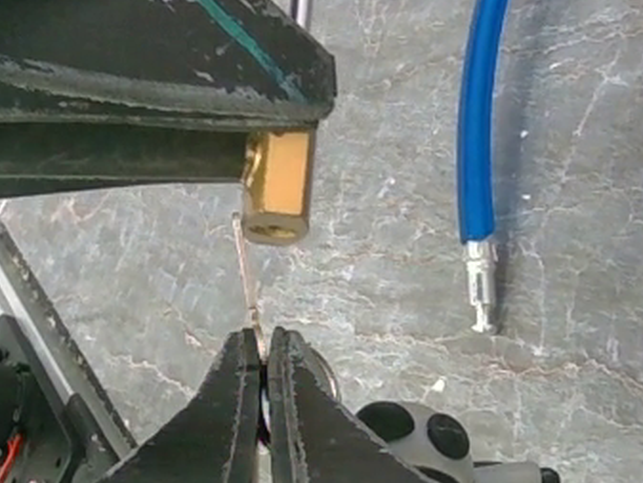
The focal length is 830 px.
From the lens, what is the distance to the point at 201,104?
0.135 metres

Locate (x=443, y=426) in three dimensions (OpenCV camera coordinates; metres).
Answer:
(0.023, 0.035, 0.157)

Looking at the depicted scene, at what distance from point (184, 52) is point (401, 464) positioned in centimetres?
8.1

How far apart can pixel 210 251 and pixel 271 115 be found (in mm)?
304

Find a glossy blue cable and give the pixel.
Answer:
[489, 21]

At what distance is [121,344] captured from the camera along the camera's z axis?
478 millimetres

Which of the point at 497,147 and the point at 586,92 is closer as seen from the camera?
the point at 586,92

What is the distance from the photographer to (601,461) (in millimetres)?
243

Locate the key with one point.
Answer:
(247, 279)

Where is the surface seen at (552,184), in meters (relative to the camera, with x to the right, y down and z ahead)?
(0.079, -0.020, 0.290)

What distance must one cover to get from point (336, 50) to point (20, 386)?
295 millimetres

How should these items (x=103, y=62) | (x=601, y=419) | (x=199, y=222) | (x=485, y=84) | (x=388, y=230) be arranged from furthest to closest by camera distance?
(x=199, y=222), (x=388, y=230), (x=485, y=84), (x=601, y=419), (x=103, y=62)

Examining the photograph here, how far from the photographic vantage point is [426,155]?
342mm

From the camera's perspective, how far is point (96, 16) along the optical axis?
13.4 cm

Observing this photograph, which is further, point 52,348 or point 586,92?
point 52,348

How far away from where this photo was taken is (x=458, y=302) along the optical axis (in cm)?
30.3

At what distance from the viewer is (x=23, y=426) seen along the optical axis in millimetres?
508

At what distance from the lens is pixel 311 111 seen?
0.464 ft

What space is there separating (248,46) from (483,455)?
0.180m
